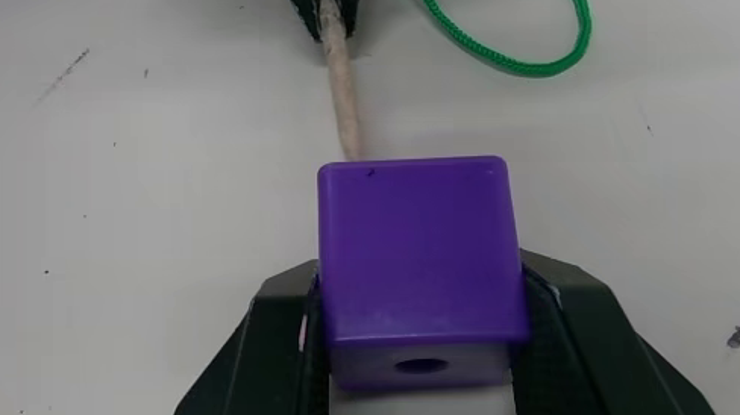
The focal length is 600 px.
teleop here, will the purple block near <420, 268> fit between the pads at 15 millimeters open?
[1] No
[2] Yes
1
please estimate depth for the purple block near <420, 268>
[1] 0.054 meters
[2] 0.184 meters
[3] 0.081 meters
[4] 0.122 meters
3
